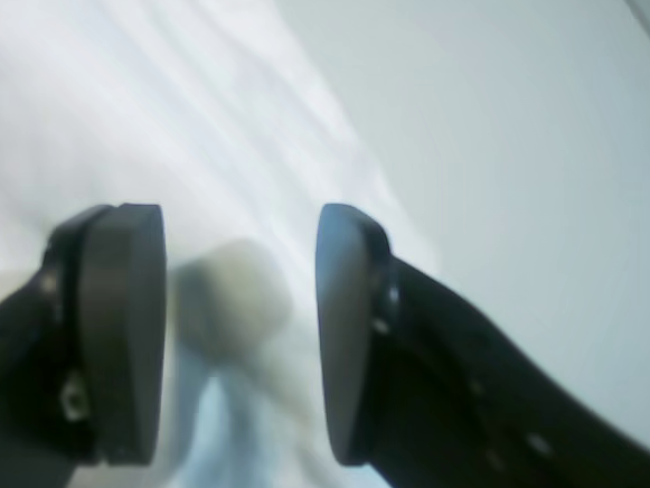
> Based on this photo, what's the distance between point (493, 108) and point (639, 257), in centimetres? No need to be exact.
13 cm
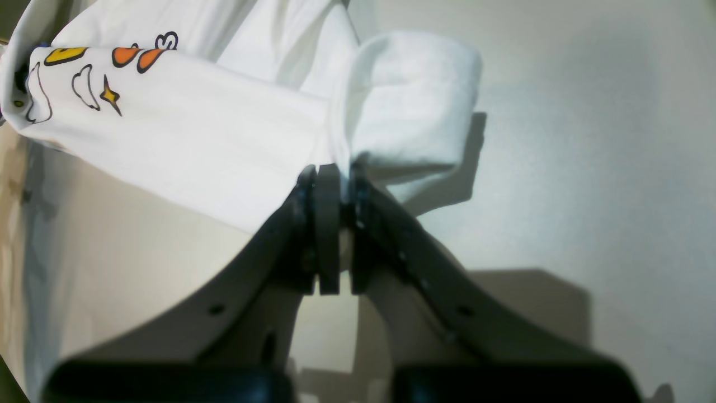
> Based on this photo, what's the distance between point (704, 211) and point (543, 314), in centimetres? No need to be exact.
8 cm
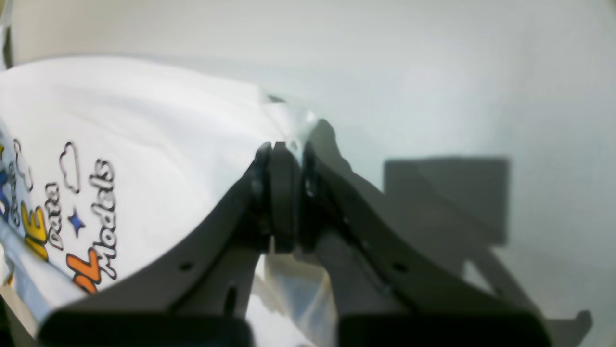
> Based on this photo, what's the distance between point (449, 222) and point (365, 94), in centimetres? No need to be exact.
7 cm
